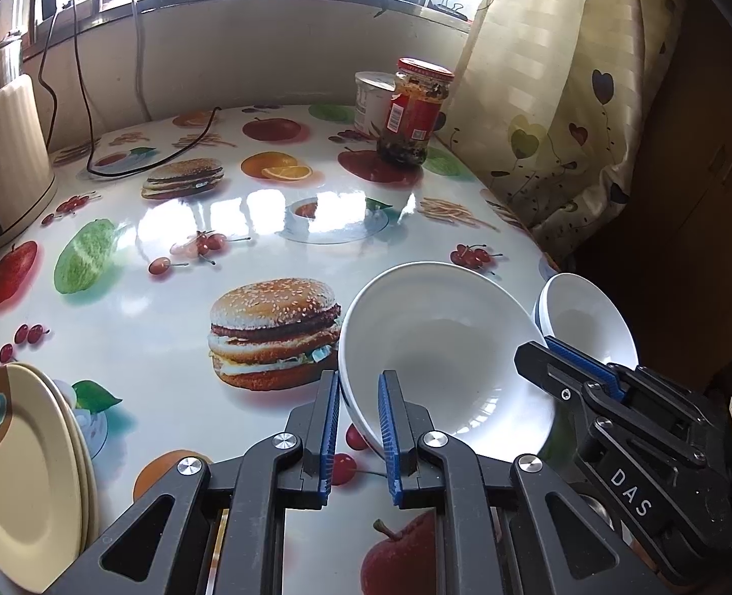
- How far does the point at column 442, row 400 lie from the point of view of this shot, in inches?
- Depth: 5.9 in.
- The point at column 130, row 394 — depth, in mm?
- It's about 145 mm away.
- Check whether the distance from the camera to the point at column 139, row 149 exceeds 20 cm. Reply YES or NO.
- YES
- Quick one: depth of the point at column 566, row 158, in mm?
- Somewhere near 454 mm.
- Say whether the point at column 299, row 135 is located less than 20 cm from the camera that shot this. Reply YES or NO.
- NO
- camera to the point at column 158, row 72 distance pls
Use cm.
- The point at column 158, row 72 sits about 31.1 cm away.
